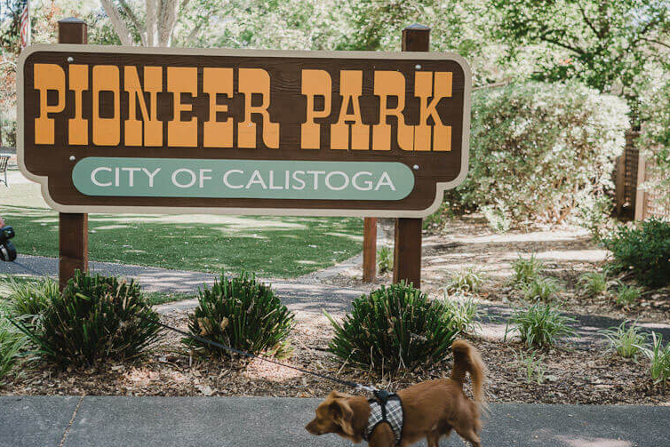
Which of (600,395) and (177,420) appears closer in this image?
(177,420)

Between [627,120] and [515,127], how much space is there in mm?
1778

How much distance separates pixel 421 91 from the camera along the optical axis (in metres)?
5.54

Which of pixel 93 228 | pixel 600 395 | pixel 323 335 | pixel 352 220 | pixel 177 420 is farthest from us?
pixel 352 220

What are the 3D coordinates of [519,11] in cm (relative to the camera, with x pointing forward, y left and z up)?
(1567, -336, 389)

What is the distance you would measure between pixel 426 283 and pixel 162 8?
52.6 ft

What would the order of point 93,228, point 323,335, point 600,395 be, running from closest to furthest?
1. point 600,395
2. point 323,335
3. point 93,228

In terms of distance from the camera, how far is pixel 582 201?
44.2 feet

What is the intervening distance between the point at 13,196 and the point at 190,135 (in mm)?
14568

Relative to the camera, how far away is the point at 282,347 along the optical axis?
17.6 ft

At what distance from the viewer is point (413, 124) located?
5564mm

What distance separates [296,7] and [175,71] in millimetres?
22028

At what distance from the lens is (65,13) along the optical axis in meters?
49.0

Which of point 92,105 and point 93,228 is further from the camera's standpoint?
point 93,228

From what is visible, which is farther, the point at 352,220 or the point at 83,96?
the point at 352,220

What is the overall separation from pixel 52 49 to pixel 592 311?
5.08 metres

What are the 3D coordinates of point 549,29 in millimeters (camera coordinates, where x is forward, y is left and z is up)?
(15607, -3888, 3526)

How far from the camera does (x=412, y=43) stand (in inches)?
221

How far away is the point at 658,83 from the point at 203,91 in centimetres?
582

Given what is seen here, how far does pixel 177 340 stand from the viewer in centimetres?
567

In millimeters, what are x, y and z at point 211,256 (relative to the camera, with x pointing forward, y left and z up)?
(10542, 1567, -415)

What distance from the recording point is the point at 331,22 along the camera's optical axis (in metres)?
26.2

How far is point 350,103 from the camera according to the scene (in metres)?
5.52
